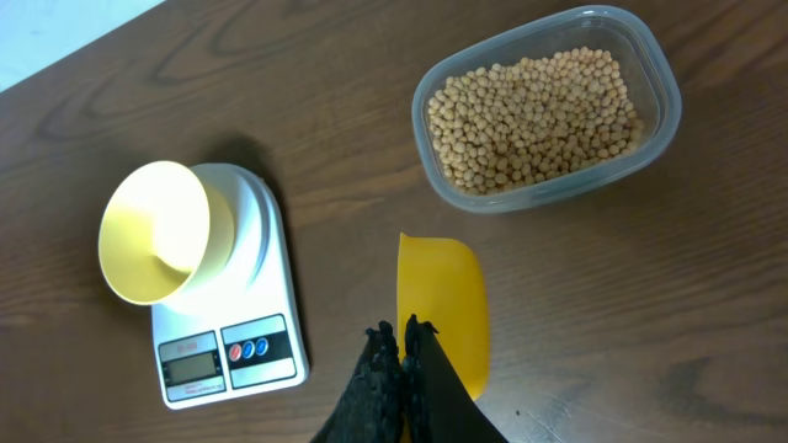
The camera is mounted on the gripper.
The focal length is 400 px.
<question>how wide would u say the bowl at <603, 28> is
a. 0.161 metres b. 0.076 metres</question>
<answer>a.</answer>
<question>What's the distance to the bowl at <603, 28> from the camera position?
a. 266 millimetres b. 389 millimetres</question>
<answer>a.</answer>
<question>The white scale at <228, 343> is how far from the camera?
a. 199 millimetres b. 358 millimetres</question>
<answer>b.</answer>
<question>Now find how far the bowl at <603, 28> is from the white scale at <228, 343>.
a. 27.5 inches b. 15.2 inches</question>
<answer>b.</answer>
